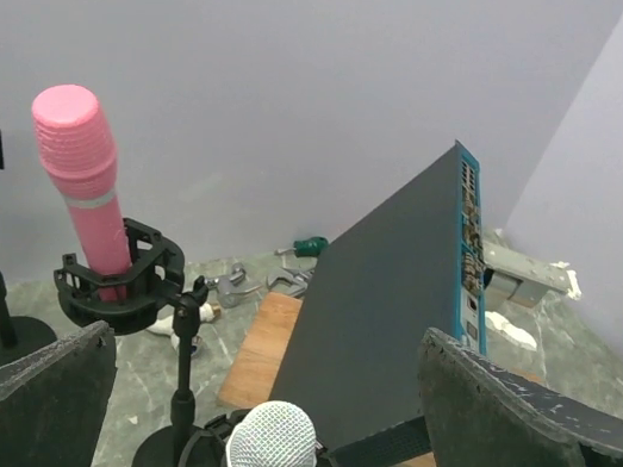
> would 32 cm of forward travel leave the gripper short of the microphone at (75, 141)
(a) Yes
(b) No
b
> gripper has to go right for the microphone at (75, 141)?
(a) Yes
(b) No
b
